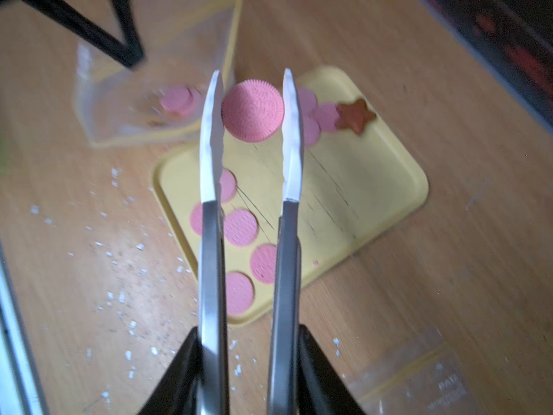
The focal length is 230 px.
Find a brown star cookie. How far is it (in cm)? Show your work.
Position in the image: (355, 116)
Opposite edges: (338, 129), (365, 101)
Size in pixels = √((365 − 338)² + (129 − 101)²) = 39 px
Physical size ≈ 5.0 cm
Depth = focal length × physical size / size in pixels = 230 × 5.0 / 39 = 29.5 cm
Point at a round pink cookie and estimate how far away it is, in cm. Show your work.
Position in the image: (240, 227)
Opposite edges: (240, 209), (240, 246)
Size in pixels = 246 − 209 = 37 px
Physical size ≈ 4.3 cm
Depth = focal length × physical size / size in pixels = 230 × 4.3 / 37 = 26.7 cm
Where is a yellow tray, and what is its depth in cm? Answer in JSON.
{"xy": [364, 179], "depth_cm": 30.2}
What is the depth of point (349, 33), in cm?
36.0
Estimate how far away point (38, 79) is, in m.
0.35
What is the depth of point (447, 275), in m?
0.27
